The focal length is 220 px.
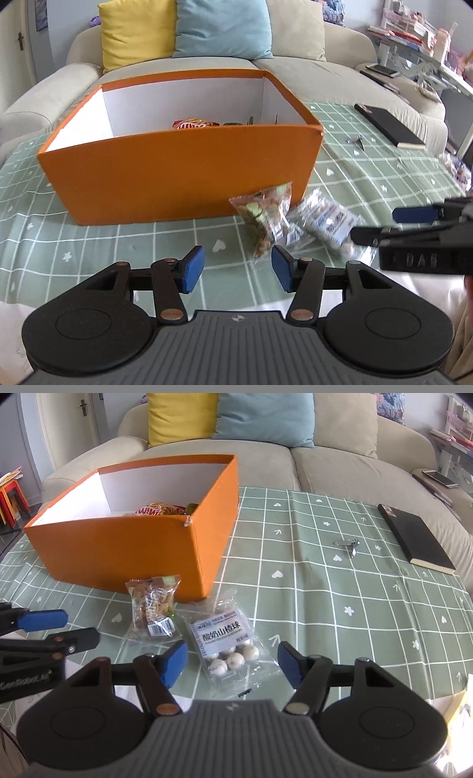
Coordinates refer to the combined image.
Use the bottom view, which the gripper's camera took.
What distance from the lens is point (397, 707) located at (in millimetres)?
47

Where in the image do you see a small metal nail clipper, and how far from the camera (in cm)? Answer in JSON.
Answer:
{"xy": [354, 552], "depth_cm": 30.6}

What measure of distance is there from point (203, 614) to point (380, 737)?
21.3 centimetres

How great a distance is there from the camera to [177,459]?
0.314 meters

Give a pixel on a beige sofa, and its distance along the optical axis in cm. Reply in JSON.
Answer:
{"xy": [340, 467], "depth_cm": 57.2}

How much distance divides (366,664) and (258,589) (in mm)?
195

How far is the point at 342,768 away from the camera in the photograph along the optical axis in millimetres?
32

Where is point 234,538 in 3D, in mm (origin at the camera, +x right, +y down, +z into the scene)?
(2, -83, 334)

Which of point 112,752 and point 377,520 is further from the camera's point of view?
point 377,520

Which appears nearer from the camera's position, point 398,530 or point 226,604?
point 226,604

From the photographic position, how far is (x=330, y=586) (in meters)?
0.265

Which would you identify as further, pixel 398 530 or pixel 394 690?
pixel 398 530

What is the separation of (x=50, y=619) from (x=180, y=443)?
0.936 metres

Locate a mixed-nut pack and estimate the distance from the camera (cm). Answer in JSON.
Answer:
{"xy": [154, 609], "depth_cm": 20.6}

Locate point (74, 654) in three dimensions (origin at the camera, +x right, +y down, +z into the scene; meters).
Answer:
(-0.190, 0.074, 0.207)

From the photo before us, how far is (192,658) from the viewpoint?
0.691ft

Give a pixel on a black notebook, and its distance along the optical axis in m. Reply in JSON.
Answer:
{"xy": [417, 538], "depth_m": 0.328}

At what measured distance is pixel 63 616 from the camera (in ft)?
0.508

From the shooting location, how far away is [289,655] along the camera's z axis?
0.356 feet

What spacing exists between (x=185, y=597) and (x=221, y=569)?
0.069 metres

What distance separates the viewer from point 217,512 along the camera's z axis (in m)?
0.242
